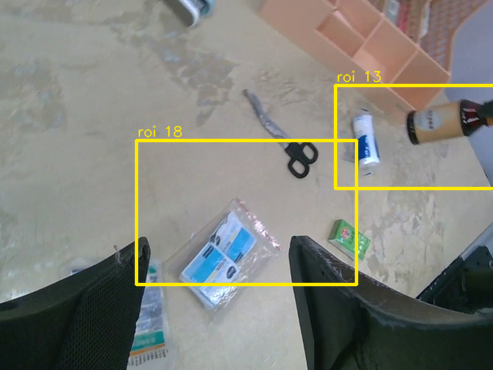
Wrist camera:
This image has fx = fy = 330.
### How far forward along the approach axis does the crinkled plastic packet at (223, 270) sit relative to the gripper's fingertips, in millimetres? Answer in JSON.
{"answer_mm": 102}

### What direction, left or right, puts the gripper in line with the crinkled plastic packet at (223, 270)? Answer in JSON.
{"answer": "left"}

